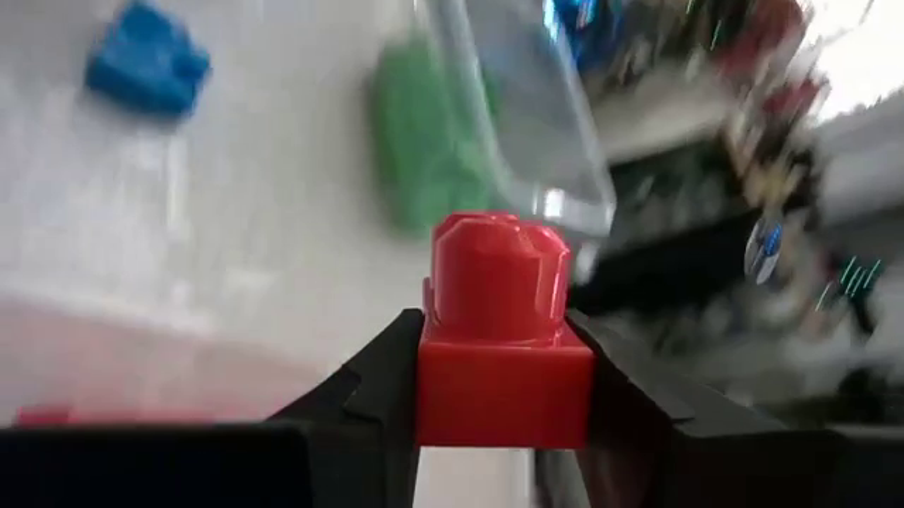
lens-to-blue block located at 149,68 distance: 11.6 inches.
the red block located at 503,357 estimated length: 1.7 inches.
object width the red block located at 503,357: 1.1 inches.
